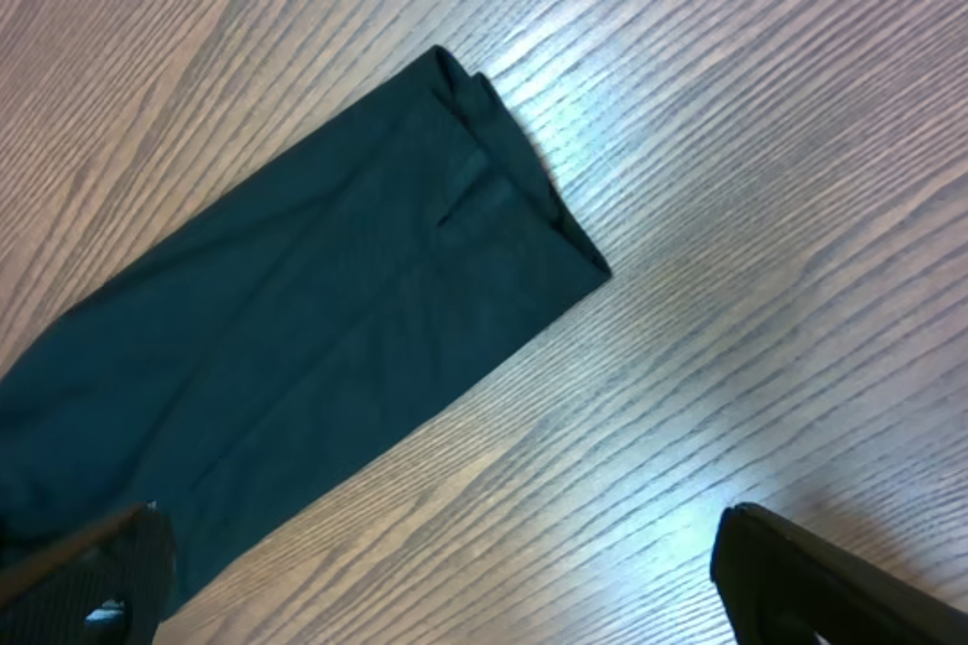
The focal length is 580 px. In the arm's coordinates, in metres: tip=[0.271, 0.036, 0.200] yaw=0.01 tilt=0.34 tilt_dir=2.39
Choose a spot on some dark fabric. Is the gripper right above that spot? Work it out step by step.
Dark fabric: at (294, 330)
Going straight down, the gripper lands at: (545, 314)
Offset right in the image ≈ -0.140 m
Offset up in the image ≈ -0.018 m
Image right, in the arm's axes = (cos(yaw), sin(yaw)) = (cos(0.01), sin(0.01)) = (1.000, 0.010)
Image up, in the arm's axes = (-sin(yaw), cos(yaw)) = (-0.010, 1.000)
Move = offset right × image right + offset up × image up = -0.140 × (1.000, 0.010) + (-0.018) × (-0.010, 1.000) = (-0.140, -0.019) m
New position = tip + move = (0.271, 0.036) + (-0.140, -0.019) = (0.131, 0.017) m
Length of the move = √((-0.140)² + (-0.019)²) = 0.141 m
Lined up (within 0.02 m)? 0.141 ≥ 0.02, so no
